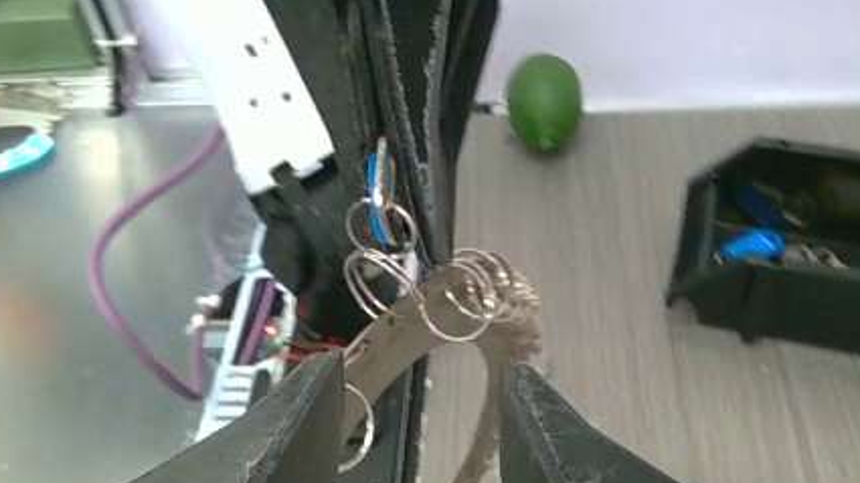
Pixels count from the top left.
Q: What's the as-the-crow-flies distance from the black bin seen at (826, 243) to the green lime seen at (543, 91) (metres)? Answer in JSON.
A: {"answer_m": 0.237}
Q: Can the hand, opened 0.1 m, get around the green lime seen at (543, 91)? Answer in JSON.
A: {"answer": true}
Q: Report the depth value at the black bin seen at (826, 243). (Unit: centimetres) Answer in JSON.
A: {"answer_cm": 56.4}
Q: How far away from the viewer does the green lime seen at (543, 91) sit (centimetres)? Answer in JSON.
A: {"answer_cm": 62.2}
